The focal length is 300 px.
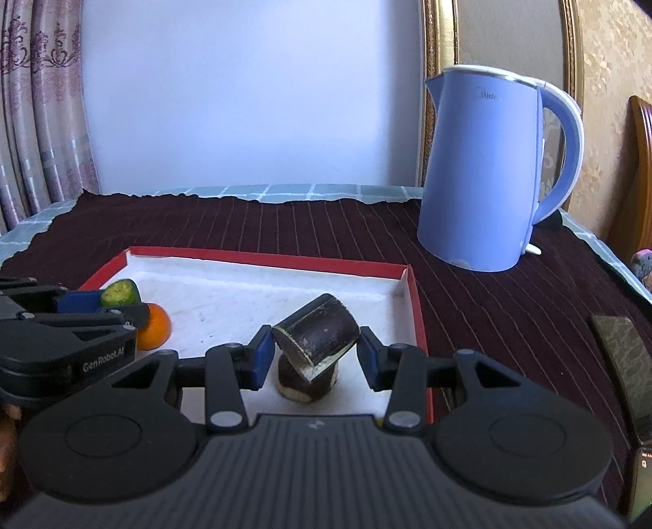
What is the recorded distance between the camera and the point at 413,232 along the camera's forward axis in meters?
0.408

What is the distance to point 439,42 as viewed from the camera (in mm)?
478

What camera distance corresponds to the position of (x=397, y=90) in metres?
0.655

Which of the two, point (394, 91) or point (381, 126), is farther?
point (381, 126)

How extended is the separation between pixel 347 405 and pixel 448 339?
0.107 meters

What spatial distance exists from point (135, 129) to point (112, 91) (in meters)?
0.198

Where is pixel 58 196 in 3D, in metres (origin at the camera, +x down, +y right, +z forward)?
(-0.247, -1.018, 0.857)

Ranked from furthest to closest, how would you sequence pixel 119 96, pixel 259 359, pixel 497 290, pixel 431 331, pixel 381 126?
pixel 119 96, pixel 381 126, pixel 497 290, pixel 431 331, pixel 259 359

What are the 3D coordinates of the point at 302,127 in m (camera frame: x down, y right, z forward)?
(-0.356, -0.037, 0.763)

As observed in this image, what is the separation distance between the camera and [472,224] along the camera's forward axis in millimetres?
308

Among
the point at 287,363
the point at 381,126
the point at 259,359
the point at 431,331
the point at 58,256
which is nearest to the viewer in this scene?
the point at 259,359

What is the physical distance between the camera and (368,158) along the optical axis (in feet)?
2.517

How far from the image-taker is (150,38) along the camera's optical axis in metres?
0.678

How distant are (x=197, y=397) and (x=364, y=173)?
2.383 ft

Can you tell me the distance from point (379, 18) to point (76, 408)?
0.843 m

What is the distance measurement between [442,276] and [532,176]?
0.164 m

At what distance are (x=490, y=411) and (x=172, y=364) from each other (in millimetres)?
84

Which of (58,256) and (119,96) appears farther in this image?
(119,96)

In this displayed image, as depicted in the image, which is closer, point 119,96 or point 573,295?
point 573,295

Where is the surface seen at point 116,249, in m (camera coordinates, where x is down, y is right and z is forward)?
(-0.014, -0.300, 0.384)

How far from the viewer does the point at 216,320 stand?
0.261 metres

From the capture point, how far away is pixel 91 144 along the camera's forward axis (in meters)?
0.922

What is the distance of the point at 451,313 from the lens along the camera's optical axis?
260 millimetres
